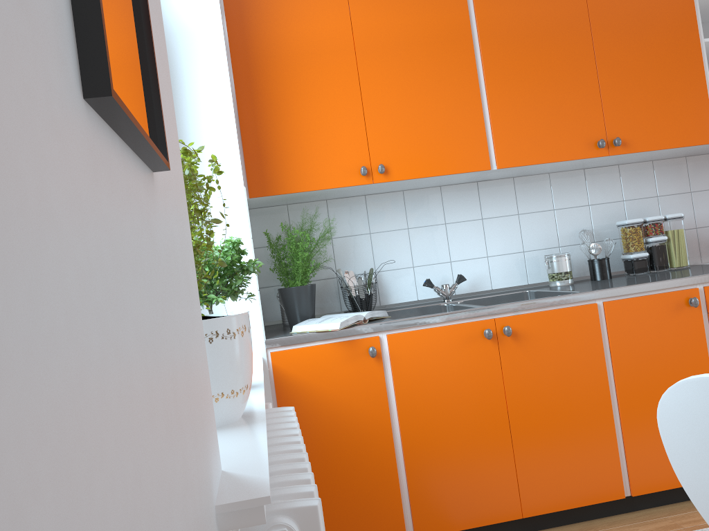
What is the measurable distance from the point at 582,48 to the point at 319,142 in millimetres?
1249

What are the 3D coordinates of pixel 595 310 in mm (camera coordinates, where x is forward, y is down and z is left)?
(2334, 199, -985)

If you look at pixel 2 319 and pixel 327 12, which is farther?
pixel 327 12

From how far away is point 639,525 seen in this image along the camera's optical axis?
224 cm

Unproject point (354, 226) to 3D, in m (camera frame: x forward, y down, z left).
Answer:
(2.91, -0.15, -0.09)

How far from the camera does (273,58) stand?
2532 mm

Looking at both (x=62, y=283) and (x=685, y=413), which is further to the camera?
(x=685, y=413)

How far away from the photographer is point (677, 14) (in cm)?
277

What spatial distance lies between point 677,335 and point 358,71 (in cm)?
165

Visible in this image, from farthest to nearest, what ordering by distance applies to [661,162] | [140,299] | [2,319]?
[661,162], [140,299], [2,319]

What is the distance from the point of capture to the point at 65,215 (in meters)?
0.30

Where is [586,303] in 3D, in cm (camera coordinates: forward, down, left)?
(234, 17, -96)

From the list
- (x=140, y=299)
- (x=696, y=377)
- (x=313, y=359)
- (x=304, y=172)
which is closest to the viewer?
(x=140, y=299)

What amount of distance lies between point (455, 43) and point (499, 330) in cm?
125

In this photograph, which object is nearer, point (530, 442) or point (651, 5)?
point (530, 442)

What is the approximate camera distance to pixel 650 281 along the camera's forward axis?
2.43 m

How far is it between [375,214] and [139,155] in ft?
7.96

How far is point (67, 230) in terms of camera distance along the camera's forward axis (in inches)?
11.7

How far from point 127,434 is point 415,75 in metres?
2.45

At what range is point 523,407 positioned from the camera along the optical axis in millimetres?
2283

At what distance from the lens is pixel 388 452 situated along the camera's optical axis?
221cm

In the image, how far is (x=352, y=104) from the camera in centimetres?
256

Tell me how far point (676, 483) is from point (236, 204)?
1.97 m
